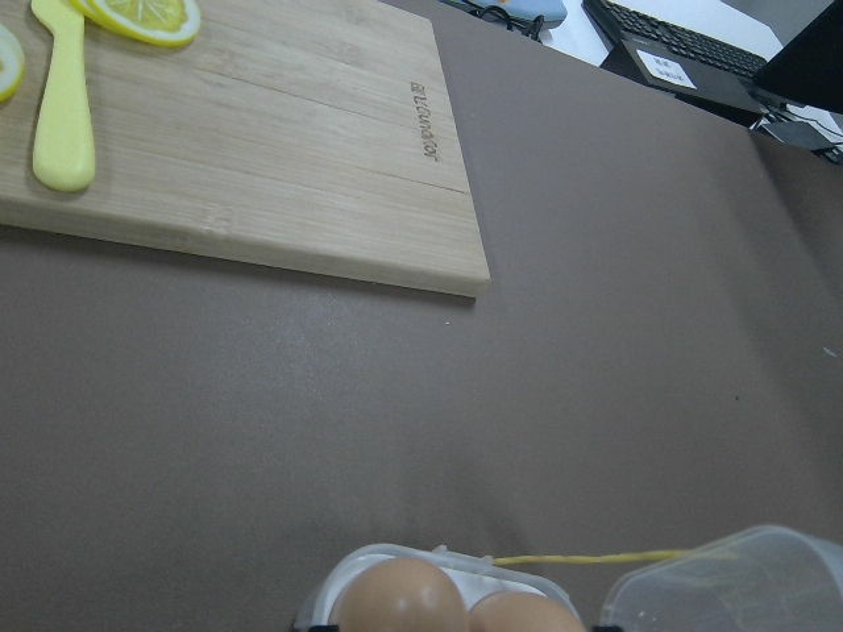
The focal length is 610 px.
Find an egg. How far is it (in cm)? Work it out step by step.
Location: (402, 593)
Edge pixels: (340, 595), (460, 595)
Apparent size = 460 - 340 = 120 px
Real size ~ 3.7 cm
Distance from the camera = focal length * real size / apparent size = 610 * 3.7 / 120 = 18.8 cm
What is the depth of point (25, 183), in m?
0.24
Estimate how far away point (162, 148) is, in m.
0.28
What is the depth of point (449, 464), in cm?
27.7
